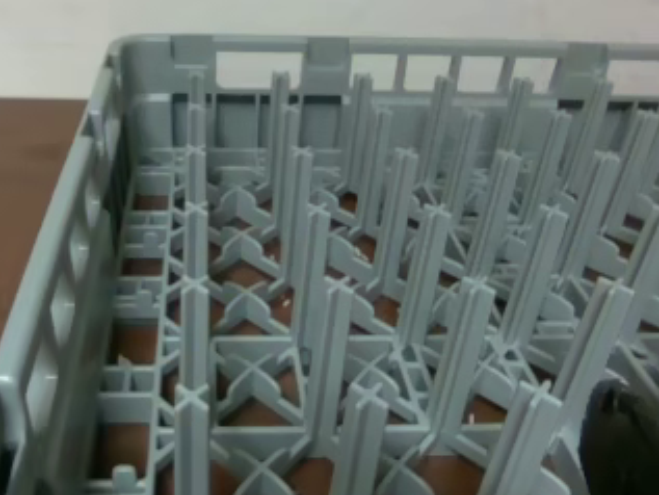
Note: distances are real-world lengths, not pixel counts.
The point at (30, 383) lies at a distance from the point at (543, 337) of about 24.9 cm.
The real-world distance between the point at (549, 261) and the point at (40, 371) is approximately 22.5 cm.
Between the point at (549, 261) and the point at (429, 196), the lens is nearest to the point at (549, 261).
The photo places the point at (30, 383) at a depth of 19.7 cm.
The depth at the point at (543, 337) is 35.2 cm.
Relative to the camera, the point at (568, 300) sits at a depth of 39.9 cm.
Between the point at (292, 107) and the point at (40, 371), the one that comes first in depth is the point at (40, 371).
As the crow flies, the point at (429, 196) to the point at (568, 300) is 11.4 cm.
